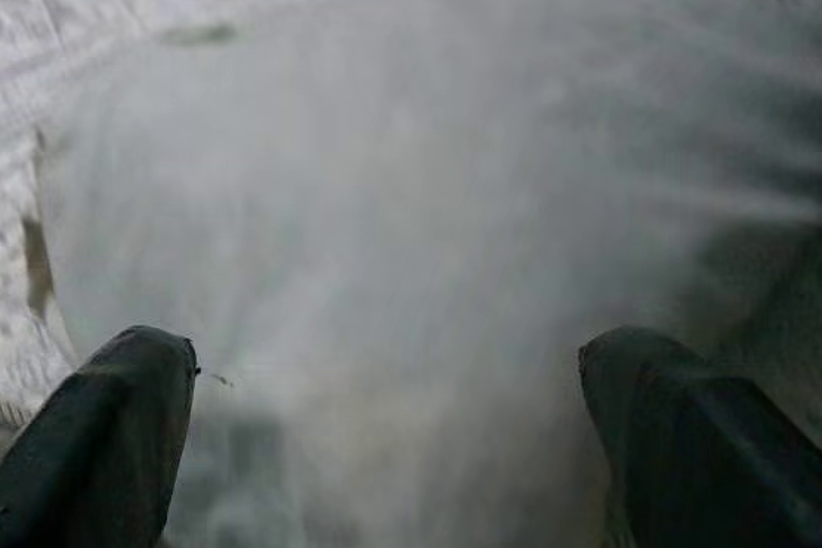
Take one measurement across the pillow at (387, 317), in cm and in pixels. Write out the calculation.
Physical size: about 27.0 cm
Opposite edges: (62, 317), (741, 317)
Size in the image = 741 - 62 = 679 px
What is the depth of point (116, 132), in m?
0.268
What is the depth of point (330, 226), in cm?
18.9
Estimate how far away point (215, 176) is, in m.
0.224
